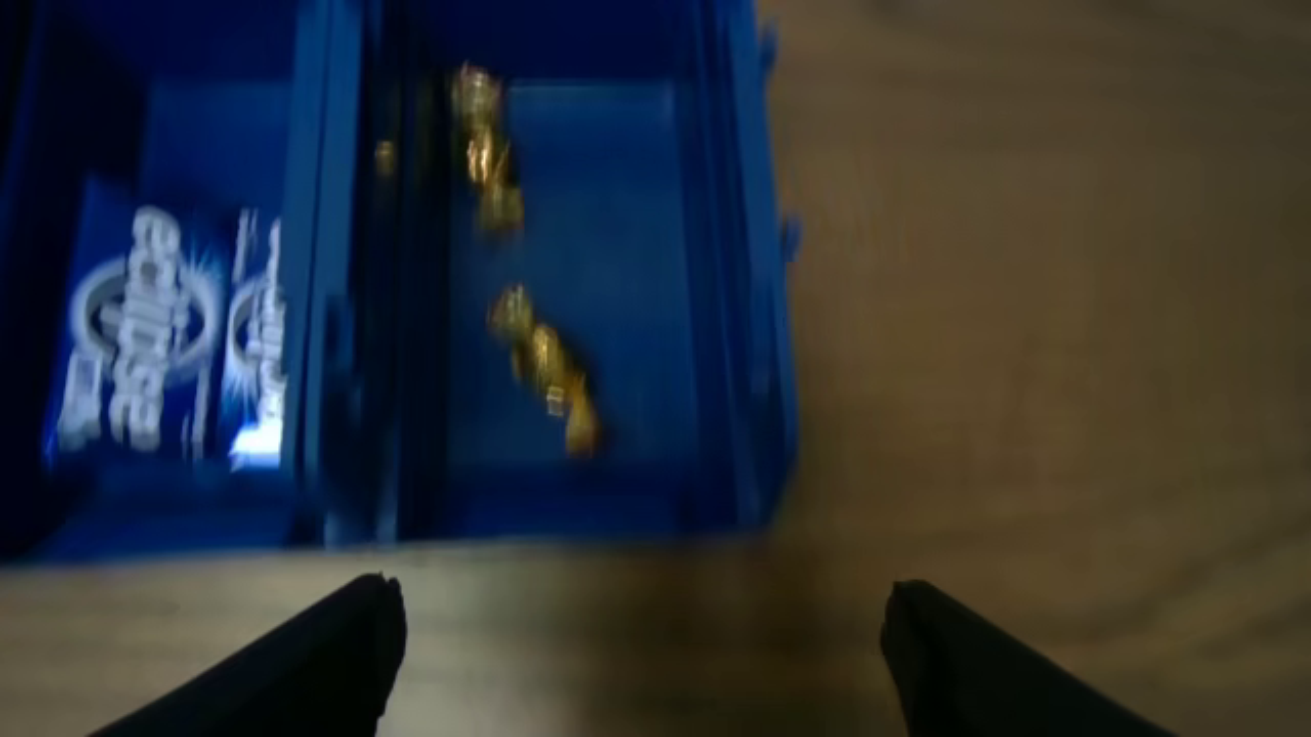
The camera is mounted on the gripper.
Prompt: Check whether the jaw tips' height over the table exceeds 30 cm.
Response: no

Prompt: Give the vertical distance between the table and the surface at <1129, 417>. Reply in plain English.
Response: The surface at <1129, 417> is 0.0 cm above the table.

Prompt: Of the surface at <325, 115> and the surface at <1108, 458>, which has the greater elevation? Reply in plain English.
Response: Of the surface at <325, 115> and the surface at <1108, 458>, the surface at <325, 115> is higher.

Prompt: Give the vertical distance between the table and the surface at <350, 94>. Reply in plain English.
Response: Measured up from the table, the surface at <350, 94> is at 8.1 cm.

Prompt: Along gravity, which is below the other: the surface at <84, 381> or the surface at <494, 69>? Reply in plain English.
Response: The one that's lower is the surface at <494, 69>.

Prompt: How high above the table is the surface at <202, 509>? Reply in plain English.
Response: The surface at <202, 509> is 2.7 cm above the table.

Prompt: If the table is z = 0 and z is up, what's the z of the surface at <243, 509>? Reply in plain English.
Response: The surface at <243, 509> is 2.8 cm above the table.

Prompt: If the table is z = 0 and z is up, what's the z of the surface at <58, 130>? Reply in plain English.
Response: The surface at <58, 130> is 3.6 cm above the table.

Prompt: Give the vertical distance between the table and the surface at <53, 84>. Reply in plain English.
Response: Relative to the table, the height of the surface at <53, 84> is 4.0 cm.

